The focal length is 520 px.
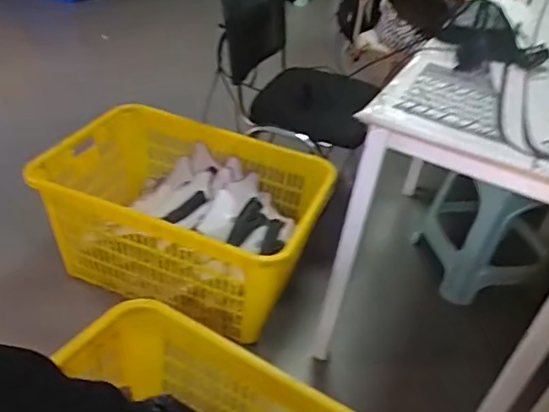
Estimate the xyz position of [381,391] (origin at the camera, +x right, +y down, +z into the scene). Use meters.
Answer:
(0.300, 0.521, 1.447)

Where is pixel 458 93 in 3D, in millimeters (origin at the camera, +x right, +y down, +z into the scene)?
(395, -242, 1108)

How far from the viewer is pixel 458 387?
5.596ft

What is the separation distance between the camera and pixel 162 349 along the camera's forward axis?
1.044 m

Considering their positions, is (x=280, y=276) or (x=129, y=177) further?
(x=129, y=177)

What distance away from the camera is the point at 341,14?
7.450 feet

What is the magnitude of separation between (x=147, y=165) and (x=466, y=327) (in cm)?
118.3

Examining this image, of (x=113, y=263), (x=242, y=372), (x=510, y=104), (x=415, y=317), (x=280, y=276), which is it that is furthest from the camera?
(x=415, y=317)

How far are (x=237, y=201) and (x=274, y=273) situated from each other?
415mm

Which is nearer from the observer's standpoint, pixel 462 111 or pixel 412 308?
pixel 462 111

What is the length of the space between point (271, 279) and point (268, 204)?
47.6 cm

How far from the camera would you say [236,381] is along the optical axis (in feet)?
3.259

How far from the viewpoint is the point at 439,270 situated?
169.3 centimetres

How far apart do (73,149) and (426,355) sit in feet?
3.614

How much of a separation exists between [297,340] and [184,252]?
0.416m

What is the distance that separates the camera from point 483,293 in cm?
161.1

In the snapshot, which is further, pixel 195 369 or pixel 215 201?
pixel 215 201

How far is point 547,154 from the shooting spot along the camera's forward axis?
3.031 feet

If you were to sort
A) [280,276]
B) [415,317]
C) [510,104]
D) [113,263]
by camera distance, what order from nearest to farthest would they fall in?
[510,104], [280,276], [113,263], [415,317]

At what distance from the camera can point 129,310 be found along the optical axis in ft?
3.333

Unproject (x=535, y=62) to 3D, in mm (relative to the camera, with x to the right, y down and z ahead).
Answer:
(636, -349, 1257)

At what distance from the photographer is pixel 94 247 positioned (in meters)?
1.475

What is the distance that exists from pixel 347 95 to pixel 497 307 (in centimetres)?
80.6
